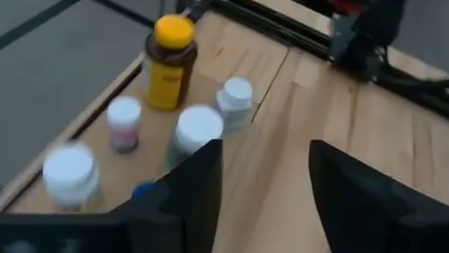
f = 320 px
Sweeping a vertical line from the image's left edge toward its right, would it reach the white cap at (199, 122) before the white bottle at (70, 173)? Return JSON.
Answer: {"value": "no"}
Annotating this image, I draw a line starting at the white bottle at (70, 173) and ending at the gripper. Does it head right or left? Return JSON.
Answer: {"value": "right"}
